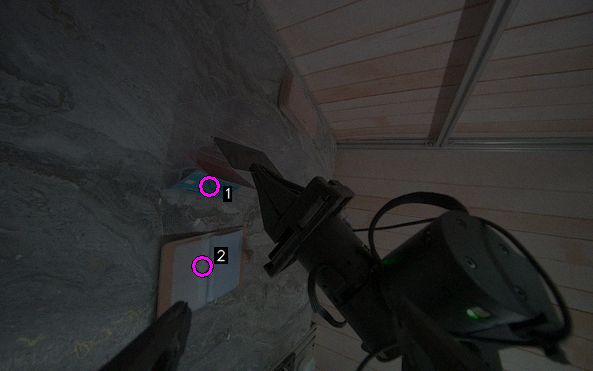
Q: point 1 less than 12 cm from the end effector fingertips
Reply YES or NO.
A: NO
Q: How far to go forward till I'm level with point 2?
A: Looks like 16 cm.
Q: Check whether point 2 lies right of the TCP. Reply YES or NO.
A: NO
